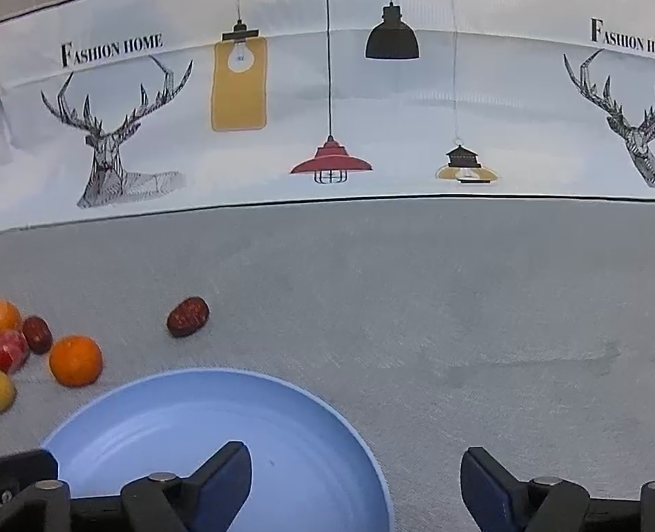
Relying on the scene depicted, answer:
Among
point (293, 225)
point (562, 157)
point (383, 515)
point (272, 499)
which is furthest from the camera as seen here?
point (562, 157)

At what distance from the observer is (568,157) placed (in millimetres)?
532

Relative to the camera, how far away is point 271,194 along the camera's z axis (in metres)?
0.50

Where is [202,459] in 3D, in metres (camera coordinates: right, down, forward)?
(-0.071, 0.105, 0.267)

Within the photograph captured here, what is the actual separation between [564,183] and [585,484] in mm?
346

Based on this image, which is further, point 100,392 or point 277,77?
point 277,77

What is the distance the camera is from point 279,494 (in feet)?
0.82

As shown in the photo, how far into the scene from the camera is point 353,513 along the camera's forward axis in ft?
0.76

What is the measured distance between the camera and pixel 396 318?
1.157 feet

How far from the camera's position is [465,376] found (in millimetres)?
306

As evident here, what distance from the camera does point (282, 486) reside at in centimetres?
25.3

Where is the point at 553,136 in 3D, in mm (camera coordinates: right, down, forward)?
(258, -157, 547)

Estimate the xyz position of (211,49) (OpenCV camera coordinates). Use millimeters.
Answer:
(-134, -251, 549)

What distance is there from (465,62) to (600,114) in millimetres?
177

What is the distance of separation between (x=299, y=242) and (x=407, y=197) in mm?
119

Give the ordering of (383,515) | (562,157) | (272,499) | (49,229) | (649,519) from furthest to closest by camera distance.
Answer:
1. (562,157)
2. (49,229)
3. (272,499)
4. (383,515)
5. (649,519)

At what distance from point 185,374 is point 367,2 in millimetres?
445

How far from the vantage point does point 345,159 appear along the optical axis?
1.766 feet

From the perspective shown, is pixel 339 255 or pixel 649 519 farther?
pixel 339 255

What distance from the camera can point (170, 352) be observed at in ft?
1.12

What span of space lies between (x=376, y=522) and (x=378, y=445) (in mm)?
56

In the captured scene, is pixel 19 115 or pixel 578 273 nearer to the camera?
pixel 578 273

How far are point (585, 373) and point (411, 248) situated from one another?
173mm
